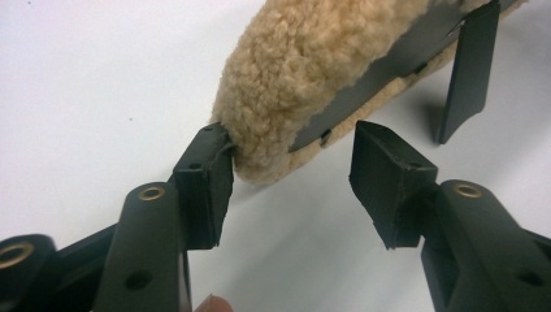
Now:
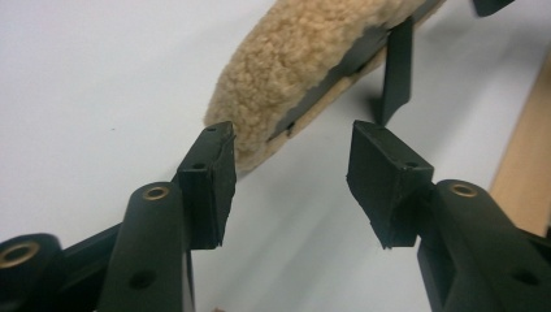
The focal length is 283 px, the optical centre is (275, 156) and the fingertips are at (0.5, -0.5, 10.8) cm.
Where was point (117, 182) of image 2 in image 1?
[128, 180]
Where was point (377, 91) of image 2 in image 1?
[440, 98]
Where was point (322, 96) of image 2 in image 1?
[369, 100]
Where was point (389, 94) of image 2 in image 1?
[455, 102]
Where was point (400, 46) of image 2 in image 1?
[477, 38]
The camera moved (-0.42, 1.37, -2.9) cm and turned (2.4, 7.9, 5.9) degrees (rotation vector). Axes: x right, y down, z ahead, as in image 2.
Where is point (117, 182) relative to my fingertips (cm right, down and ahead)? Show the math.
Same point in image 1: (128, 180)
Lens distortion: small
Corrected for the turn = (128, 180) rotated by (-2.4, -7.9, -5.9) degrees = (78, 213)
Disparity in x = 78 - 117 = -39 px
Pixels from centre = 78 - 275 = -197 px
Depth = (focal length * move right - pixels from centre * move ahead) / disparity = (283 * (-0.42) - (-197) * (-2.9)) / (-39) = (-118.86 - 571.3) / (-39) = -690.16 / (-39) = 17.7 cm
Right of the camera = (x - centre x) * depth / focal length = (117 - 275) * 17.7 / 283 = -9.9 cm
Down from the camera = (y - centre y) * depth / focal length = (182 - 156) * 17.7 / 283 = 1.6 cm
Offset = (right, down, depth) - fingertips = (-9.9, 1.6, 17.7) - (0.5, -0.5, 10.8) = (-10.4, 2.1, 6.9) cm
Between the fingers? no
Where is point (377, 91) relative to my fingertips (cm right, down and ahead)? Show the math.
Same point in image 1: (440, 98)
Lens distortion: small
Corrected for the turn = (440, 98) rotated by (-2.4, -7.9, -5.9) degrees = (385, 100)
Disparity in y = 100 - 91 = 9 px, too small to triangulate
Depth by eye: about 25.2 cm
Right of the camera = (x - centre x) * depth / focal length = (377 - 275) * 25.2 / 283 = 9.1 cm
Down from the camera = (y - centre y) * depth / focal length = (91 - 156) * 25.2 / 283 = -5.8 cm
Offset = (right, down, depth) - fingertips = (9.1, -5.8, 25.2) - (0.5, -0.5, 10.8) = (8.6, -5.3, 14.4) cm
Between the fingers? no
